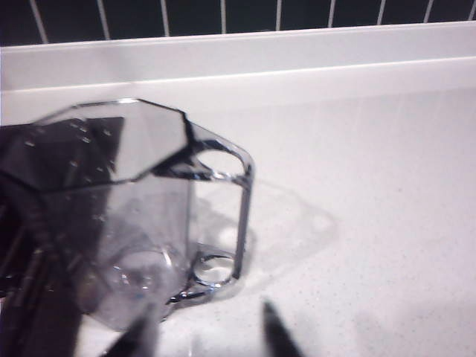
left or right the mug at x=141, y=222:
left
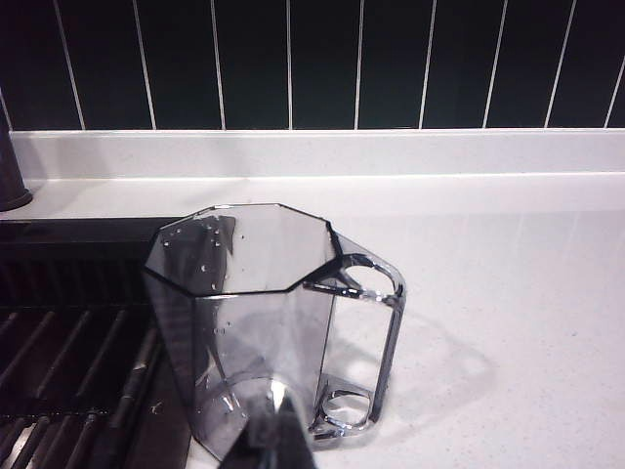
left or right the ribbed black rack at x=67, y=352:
left
